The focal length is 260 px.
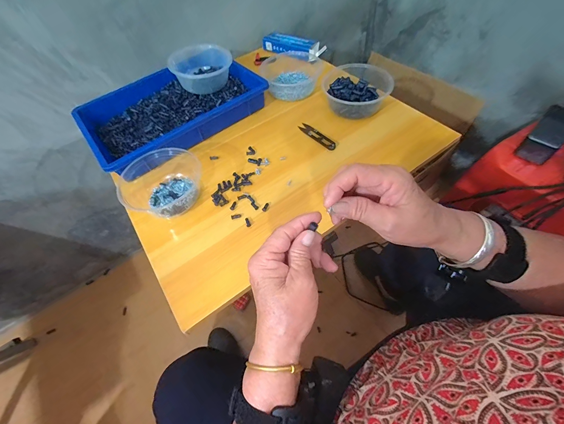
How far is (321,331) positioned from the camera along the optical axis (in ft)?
2.719

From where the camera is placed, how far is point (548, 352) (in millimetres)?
180

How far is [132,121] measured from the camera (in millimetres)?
604

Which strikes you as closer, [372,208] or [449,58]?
[372,208]

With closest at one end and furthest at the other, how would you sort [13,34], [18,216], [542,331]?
[542,331], [13,34], [18,216]

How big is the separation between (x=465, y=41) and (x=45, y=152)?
46.59 inches

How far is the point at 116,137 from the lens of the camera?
1.881ft

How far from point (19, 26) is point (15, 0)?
0.042 m

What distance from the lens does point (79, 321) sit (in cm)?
91.0

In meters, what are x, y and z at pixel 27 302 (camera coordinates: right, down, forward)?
(-0.876, 0.310, 0.910)

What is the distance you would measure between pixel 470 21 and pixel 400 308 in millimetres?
811

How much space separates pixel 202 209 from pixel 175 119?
268 mm

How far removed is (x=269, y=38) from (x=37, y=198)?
775 millimetres

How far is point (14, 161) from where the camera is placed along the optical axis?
2.067ft

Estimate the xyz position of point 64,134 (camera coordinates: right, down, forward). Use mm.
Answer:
(-528, -188, 643)

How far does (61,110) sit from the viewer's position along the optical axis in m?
0.610

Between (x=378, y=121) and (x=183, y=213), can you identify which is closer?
(x=183, y=213)

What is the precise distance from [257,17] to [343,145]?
44.8cm

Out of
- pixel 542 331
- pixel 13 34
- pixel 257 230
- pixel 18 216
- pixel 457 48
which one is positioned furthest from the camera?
pixel 457 48

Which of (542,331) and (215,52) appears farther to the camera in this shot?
(215,52)

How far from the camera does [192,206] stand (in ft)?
1.529

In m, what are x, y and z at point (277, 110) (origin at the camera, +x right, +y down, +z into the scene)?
(-0.011, -0.234, 0.609)

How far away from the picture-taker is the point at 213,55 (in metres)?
0.648
